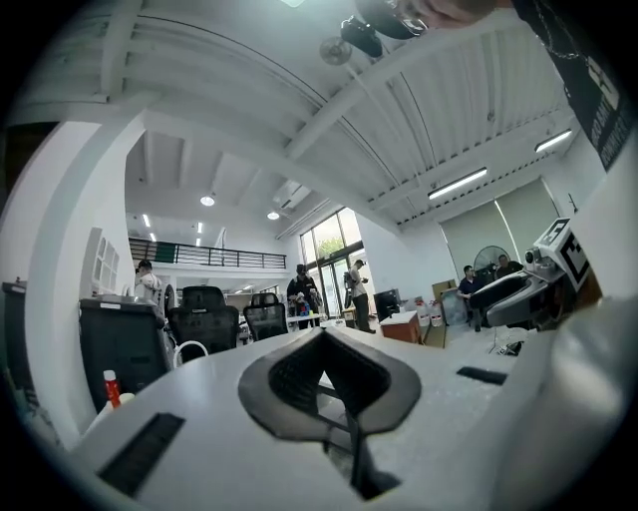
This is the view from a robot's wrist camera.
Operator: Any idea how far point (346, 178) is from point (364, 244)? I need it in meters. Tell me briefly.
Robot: The straight-line distance between point (346, 178) and point (364, 244) is 3.296 meters.
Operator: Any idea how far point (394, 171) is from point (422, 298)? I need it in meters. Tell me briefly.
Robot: The straight-line distance between point (394, 171) and point (422, 298) is 3.478 meters.
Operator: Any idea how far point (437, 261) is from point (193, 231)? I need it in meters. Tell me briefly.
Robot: The straight-line distance between point (437, 261) and point (193, 231) is 9.370 meters.
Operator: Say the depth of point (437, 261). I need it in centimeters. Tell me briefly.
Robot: In this image, the depth of point (437, 261) is roughly 351.2 centimeters.
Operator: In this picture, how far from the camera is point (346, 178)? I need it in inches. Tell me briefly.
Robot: The camera is separated from point (346, 178) by 85.3 inches.
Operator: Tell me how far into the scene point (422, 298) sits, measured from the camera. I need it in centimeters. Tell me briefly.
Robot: From the viewpoint of this photo, point (422, 298) is 366.5 centimeters away.
